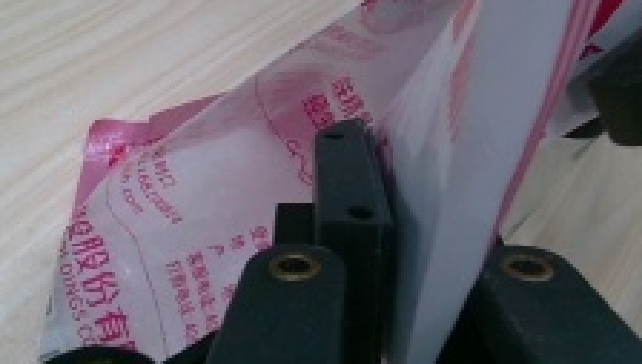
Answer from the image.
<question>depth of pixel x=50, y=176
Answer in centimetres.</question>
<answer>About 20.6cm</answer>
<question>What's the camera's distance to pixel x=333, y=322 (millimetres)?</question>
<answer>About 66mm</answer>
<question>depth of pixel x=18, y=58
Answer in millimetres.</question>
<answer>About 232mm</answer>
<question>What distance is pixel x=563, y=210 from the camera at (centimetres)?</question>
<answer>About 24.5cm</answer>
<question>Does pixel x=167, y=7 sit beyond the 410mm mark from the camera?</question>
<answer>No</answer>
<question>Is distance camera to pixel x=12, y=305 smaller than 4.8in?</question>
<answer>No</answer>
